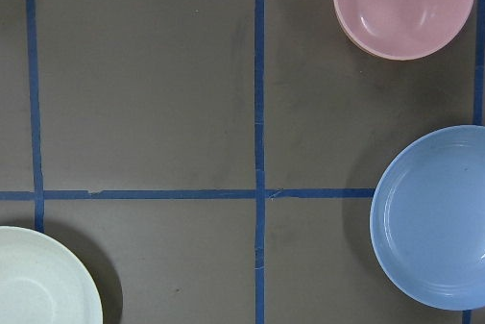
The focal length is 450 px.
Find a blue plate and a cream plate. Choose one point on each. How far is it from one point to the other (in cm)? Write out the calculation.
Blue plate: at (461, 217), depth ≈ 49.8 cm
Cream plate: at (14, 313), depth ≈ 50.9 cm
Gap across the image ≈ 51.6 cm
Depth gap = 50.9 − 49.8 = 1.1 cm
Distance = √(gap across the image² + depth gap²) = √(51.6² + 1.1²) = 51.6 cm
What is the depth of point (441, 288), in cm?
49.9
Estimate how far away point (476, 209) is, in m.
0.50
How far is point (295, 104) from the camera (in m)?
0.49
